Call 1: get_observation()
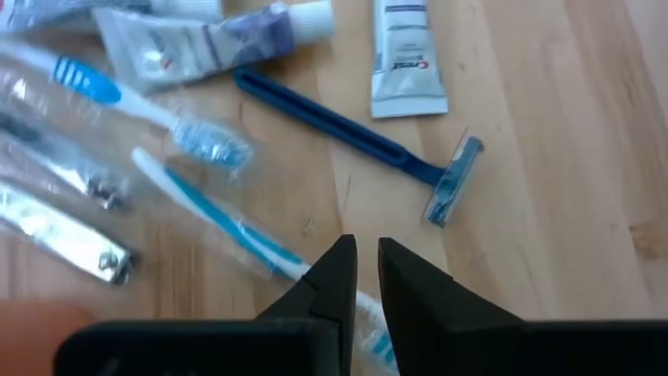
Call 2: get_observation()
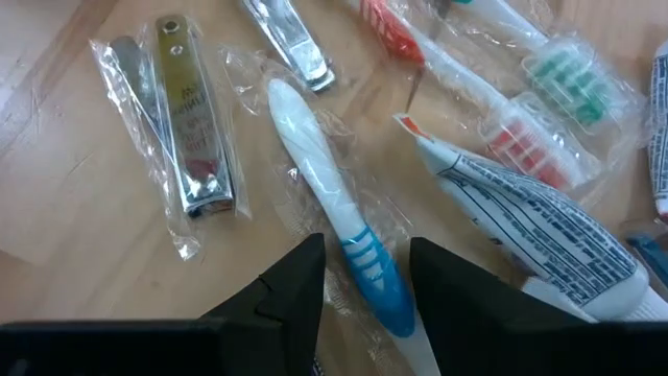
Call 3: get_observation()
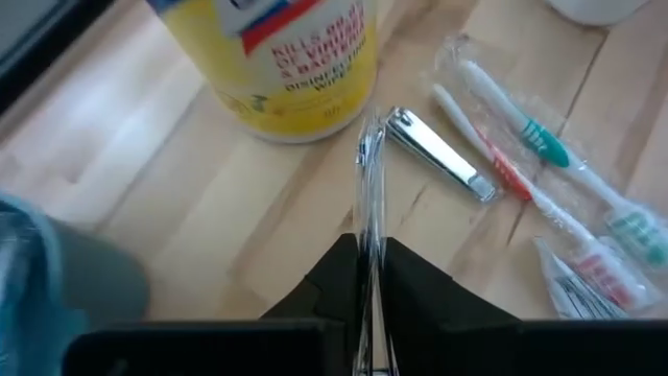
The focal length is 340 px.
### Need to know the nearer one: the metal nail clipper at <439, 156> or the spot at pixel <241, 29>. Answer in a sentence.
The spot at pixel <241, 29> is nearer the lens.

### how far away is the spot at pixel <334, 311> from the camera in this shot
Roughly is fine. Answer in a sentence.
The camera is 6 cm from the spot at pixel <334, 311>.

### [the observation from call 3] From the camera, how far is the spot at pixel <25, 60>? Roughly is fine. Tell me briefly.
About 26 cm from the camera.

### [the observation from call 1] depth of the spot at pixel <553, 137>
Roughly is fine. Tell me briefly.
Looks like 16 cm.

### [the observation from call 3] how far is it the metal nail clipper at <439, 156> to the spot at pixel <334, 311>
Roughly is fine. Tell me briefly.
Estimated: 16 cm.

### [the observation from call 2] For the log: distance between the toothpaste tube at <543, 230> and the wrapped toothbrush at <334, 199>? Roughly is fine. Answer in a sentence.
It's about 6 cm.

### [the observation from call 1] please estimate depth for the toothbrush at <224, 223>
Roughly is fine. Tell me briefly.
15 cm, roughly.

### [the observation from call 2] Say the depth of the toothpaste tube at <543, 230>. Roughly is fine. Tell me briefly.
Approximately 10 cm.

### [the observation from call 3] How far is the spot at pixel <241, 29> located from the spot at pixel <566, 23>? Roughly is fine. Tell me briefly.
Approximately 23 cm.

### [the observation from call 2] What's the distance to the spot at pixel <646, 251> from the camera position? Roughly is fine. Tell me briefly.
Looks like 11 cm.

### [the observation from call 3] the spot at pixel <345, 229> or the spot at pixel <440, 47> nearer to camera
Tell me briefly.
Looks like the spot at pixel <345, 229>.

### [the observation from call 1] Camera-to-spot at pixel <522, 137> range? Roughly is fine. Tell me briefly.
Around 16 cm.

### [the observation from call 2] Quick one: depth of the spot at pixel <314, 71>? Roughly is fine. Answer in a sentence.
The spot at pixel <314, 71> sits about 12 cm away.

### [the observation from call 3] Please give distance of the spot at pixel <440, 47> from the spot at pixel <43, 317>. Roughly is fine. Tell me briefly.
Just about 31 cm.

